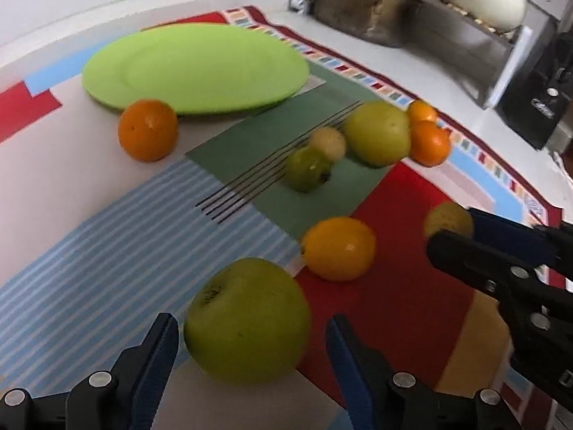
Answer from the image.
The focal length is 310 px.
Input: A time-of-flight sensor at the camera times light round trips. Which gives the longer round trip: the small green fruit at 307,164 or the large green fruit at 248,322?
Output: The small green fruit
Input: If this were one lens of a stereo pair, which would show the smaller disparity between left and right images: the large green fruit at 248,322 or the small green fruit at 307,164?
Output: The small green fruit
